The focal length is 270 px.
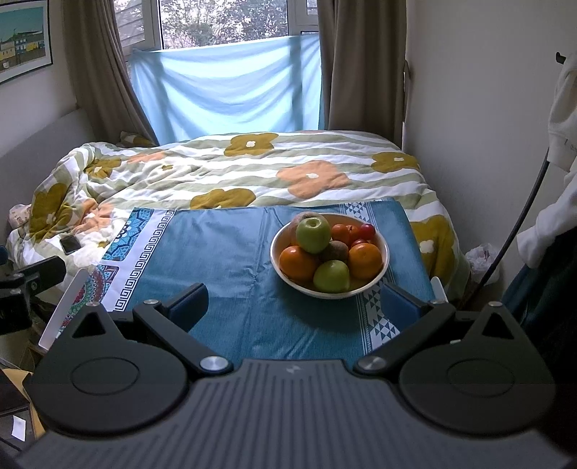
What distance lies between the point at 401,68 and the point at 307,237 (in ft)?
4.669

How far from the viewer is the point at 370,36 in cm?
124.5

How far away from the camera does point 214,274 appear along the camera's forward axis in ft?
1.514

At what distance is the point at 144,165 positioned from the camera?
123.3 cm

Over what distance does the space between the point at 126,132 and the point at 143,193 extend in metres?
0.958

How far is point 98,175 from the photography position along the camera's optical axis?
1139mm

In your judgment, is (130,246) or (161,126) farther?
(161,126)

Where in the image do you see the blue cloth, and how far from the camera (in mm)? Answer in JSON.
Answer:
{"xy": [230, 260], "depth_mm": 488}

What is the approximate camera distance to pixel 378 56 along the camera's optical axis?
1322 mm

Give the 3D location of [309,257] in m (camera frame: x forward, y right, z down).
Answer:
(0.412, 0.029, 0.054)

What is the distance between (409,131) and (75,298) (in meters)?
1.700

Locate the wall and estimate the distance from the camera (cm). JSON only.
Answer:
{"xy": [479, 126], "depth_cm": 80.5}

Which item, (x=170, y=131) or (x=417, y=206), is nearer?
(x=417, y=206)

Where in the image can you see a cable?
(523,213)

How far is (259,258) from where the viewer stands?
1.604 ft

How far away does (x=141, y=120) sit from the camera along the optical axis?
1.611m

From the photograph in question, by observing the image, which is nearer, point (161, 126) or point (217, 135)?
point (217, 135)

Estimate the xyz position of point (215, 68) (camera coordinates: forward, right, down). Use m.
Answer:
(1.513, -0.502, -1.010)

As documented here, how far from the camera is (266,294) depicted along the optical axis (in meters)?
0.421

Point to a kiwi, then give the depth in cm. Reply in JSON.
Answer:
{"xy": [333, 251], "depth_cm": 41.4}

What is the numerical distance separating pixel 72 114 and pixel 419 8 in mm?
2225
